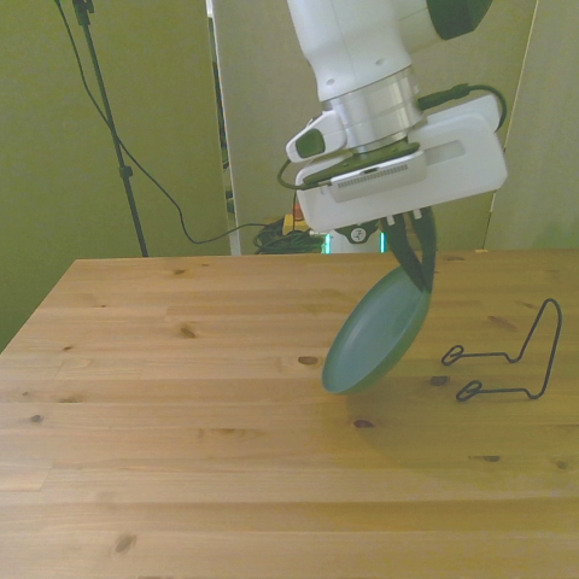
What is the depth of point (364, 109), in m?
0.394
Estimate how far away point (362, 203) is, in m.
0.467
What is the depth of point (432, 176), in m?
0.429
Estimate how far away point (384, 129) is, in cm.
40.0
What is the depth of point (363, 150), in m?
0.428
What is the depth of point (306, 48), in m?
0.397
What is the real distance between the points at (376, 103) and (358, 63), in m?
0.035
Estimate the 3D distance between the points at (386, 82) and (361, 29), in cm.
4.5
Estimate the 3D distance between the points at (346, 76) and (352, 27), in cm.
3.6
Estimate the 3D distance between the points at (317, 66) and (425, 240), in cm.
19.5
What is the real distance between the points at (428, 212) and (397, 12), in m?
0.176
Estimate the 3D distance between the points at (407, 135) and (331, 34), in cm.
10.9
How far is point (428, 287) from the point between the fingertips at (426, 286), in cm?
1.3
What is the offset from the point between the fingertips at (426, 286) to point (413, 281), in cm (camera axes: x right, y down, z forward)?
-1.7, -0.5, -1.0
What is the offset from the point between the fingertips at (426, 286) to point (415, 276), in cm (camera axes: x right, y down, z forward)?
-1.6, -1.0, -1.4
